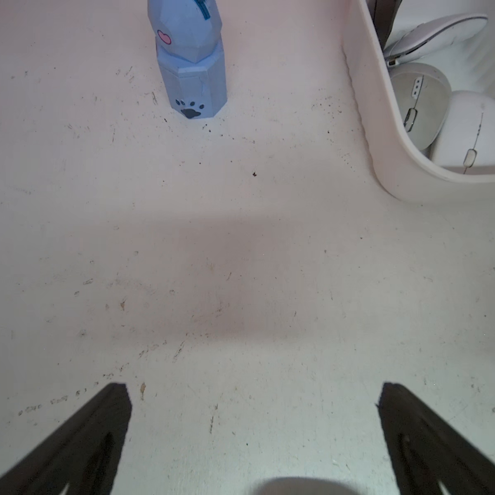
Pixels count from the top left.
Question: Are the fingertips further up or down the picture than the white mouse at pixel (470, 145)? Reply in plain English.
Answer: In the picture, the fingertips appear further down.

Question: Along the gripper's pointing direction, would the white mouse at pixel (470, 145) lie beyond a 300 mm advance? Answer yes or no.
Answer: No.

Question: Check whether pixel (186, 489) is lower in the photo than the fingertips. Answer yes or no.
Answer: Yes.

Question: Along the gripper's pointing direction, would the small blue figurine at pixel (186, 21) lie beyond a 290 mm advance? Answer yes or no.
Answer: No.

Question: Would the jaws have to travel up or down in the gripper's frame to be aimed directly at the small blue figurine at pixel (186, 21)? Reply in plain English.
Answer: To aim directly at the small blue figurine at pixel (186, 21), the end effector must shift, in its own frame, up.

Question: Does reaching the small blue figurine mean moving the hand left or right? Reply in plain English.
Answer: The small blue figurine is positioned to the gripper's left.

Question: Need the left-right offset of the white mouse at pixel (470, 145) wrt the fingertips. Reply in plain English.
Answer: Lining my fingers up with the white mouse at pixel (470, 145) takes a sideways move of 197 mm to the right.

